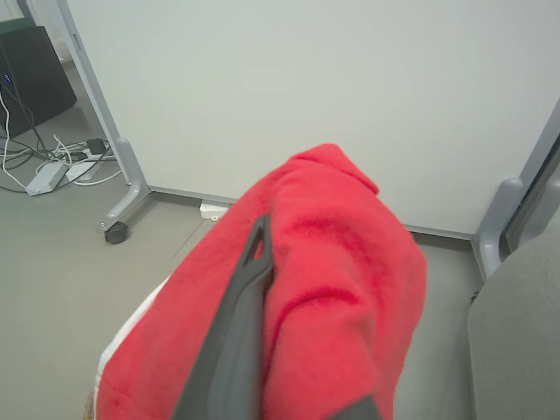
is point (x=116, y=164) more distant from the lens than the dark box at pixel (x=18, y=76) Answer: No.
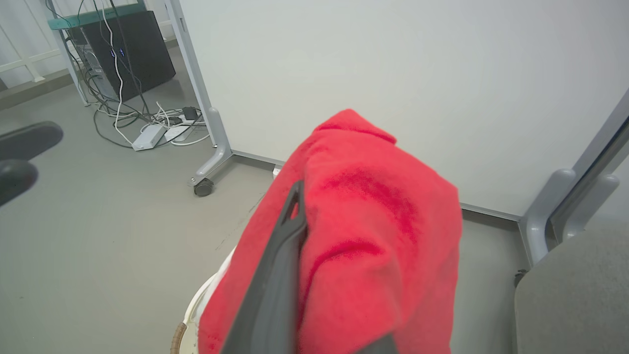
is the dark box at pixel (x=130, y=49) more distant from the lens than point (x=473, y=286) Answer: Yes.
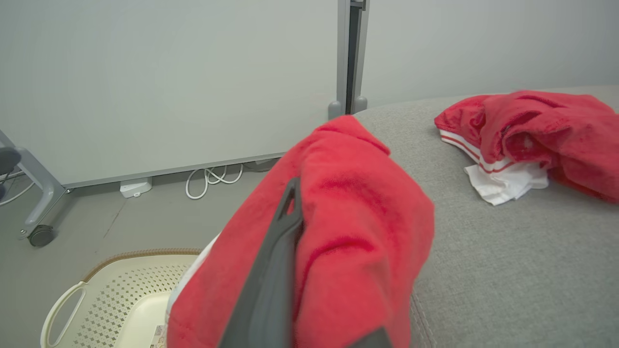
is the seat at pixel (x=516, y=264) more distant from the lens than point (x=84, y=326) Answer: No.
